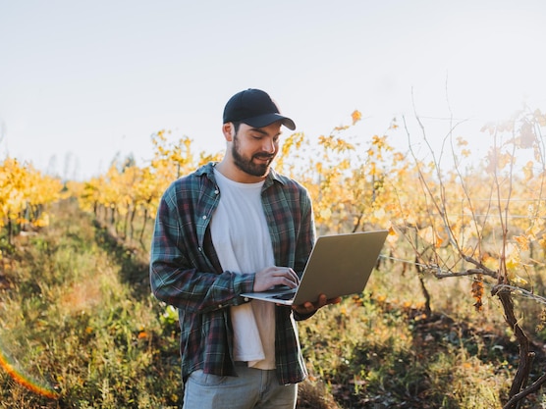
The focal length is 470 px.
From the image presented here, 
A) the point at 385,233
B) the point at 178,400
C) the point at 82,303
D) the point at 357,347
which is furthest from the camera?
the point at 82,303

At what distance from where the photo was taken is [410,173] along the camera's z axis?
6201 mm

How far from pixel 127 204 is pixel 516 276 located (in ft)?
43.7

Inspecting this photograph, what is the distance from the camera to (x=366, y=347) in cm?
412

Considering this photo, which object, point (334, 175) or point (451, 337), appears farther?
point (334, 175)

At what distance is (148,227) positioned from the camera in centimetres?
1620

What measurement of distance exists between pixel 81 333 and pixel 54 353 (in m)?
0.44

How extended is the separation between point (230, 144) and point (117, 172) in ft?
44.6

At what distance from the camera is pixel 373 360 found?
3.85m

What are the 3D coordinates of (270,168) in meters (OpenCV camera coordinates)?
(-0.01, -0.14, 1.83)

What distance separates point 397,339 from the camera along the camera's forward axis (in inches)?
163

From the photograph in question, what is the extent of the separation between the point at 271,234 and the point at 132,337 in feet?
10.1

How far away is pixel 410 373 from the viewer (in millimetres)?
3619

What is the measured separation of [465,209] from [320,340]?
3.75 meters

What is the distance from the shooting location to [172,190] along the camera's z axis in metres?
1.74

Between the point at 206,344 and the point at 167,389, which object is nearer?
the point at 206,344

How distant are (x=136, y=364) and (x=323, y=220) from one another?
11.6 ft

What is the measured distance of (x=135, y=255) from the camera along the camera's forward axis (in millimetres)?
9143

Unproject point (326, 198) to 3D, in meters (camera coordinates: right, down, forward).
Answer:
(0.68, -0.07, 5.90)

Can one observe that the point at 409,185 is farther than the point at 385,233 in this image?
Yes

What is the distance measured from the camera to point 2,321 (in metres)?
4.58

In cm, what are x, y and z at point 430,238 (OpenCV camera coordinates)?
(86, 19, 253)

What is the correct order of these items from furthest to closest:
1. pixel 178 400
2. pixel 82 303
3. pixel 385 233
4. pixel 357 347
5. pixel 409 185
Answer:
pixel 409 185 → pixel 82 303 → pixel 357 347 → pixel 178 400 → pixel 385 233
